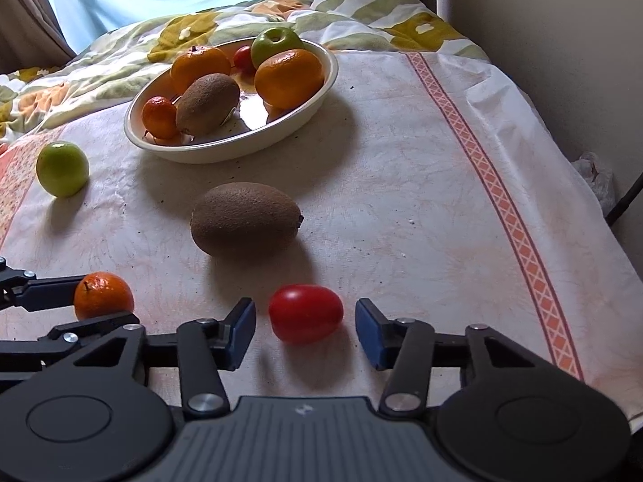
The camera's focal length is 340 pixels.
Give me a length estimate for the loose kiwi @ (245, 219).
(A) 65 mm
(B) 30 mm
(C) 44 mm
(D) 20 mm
A
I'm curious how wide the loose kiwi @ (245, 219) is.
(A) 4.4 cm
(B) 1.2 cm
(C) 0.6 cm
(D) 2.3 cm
A
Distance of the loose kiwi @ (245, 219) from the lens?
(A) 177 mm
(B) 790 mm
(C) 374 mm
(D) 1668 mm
A
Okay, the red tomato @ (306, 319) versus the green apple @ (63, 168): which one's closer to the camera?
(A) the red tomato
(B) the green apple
A
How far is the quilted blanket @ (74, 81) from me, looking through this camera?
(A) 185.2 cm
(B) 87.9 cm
B
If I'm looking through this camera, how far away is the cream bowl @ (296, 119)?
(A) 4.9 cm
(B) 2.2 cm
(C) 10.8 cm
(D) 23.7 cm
D
